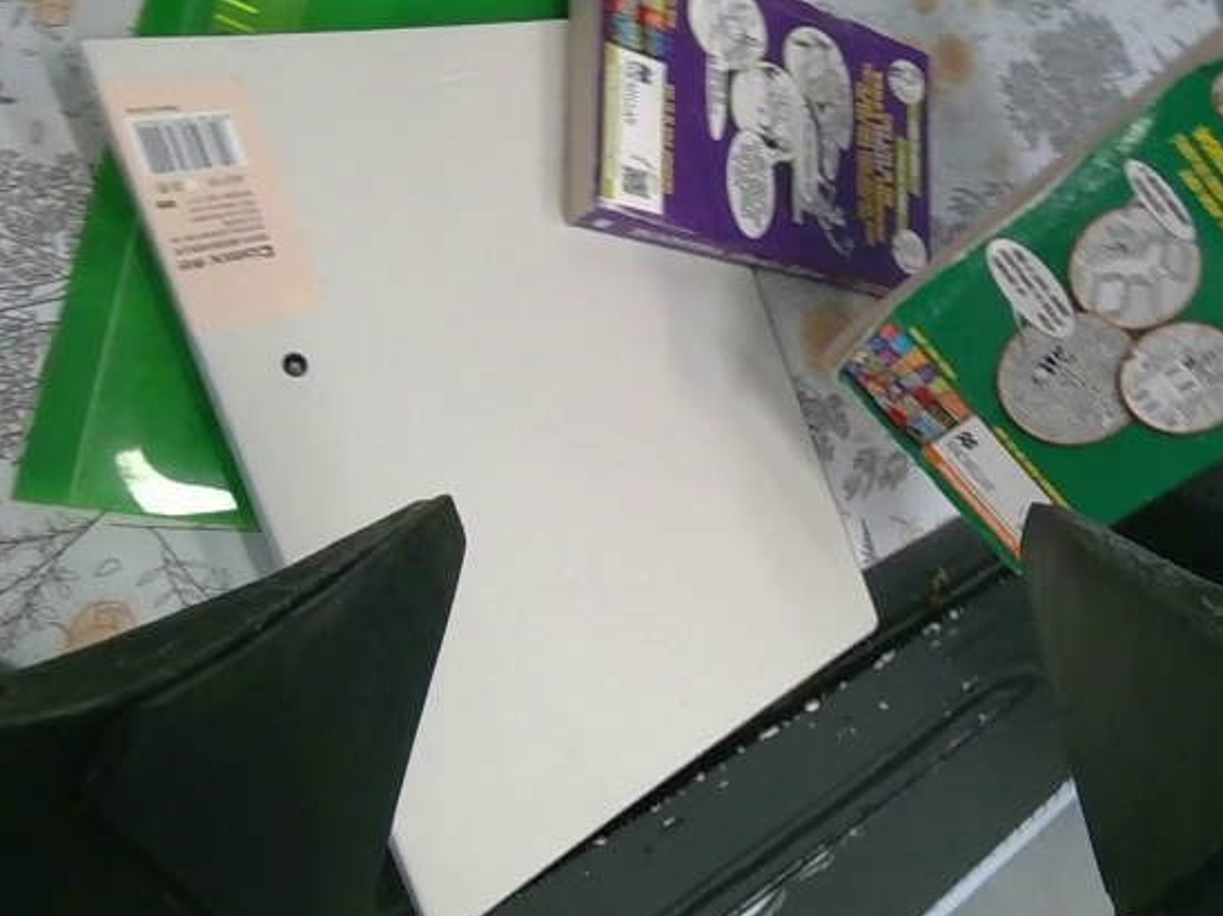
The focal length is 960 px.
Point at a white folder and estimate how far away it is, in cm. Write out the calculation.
Location: (540, 379)
Opposite edges: (364, 34), (654, 782)
Span in the image = √((654 − 364)² + (782 − 34)²) = 802 px
True span ≈ 30.2 cm
Distance from the camera = focal length × true span ÷ span in the image = 960 × 30.2 ÷ 802 = 36.1 cm
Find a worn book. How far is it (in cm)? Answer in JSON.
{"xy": [1123, 328], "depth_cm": 35.5}
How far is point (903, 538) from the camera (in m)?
0.485
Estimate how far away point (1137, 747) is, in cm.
10.4
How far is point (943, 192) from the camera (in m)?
0.539
